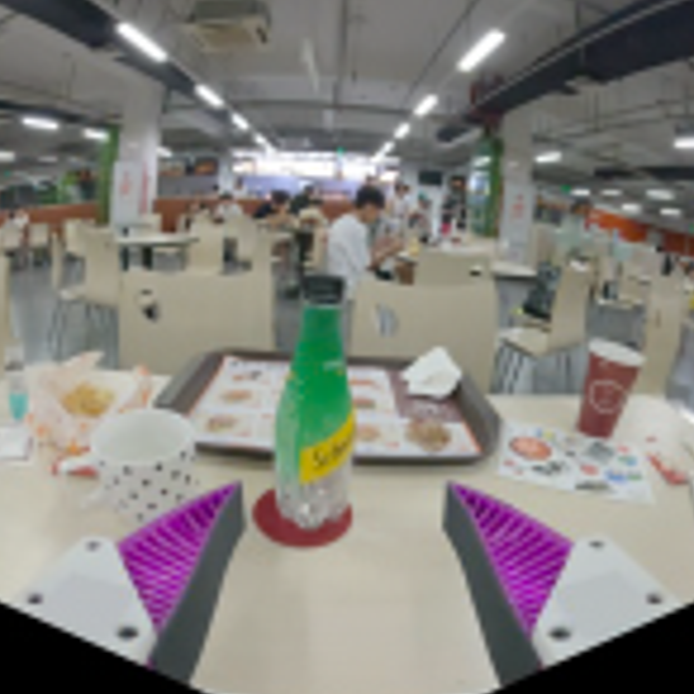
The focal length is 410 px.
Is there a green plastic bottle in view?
Yes.
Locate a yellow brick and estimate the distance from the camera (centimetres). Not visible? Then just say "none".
none
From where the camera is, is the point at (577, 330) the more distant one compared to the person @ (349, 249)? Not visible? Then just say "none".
No.
